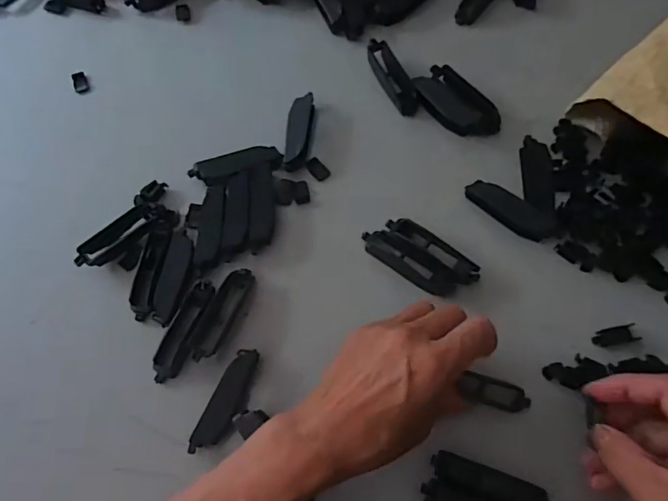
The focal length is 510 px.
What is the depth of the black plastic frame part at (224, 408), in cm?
34.2
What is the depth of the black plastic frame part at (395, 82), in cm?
44.1
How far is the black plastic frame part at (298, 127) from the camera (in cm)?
42.4
